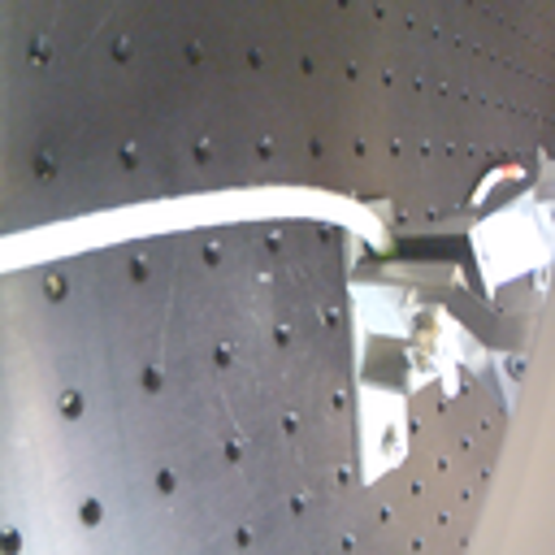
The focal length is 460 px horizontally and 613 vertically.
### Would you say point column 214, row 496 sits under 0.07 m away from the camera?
Nope.

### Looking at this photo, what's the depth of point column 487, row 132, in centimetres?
25.3 cm.

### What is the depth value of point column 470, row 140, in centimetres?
23.9 cm.

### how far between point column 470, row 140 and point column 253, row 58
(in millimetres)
146 mm.

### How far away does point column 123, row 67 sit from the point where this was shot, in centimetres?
12.4 cm.

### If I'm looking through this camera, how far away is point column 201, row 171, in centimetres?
13.9 cm.

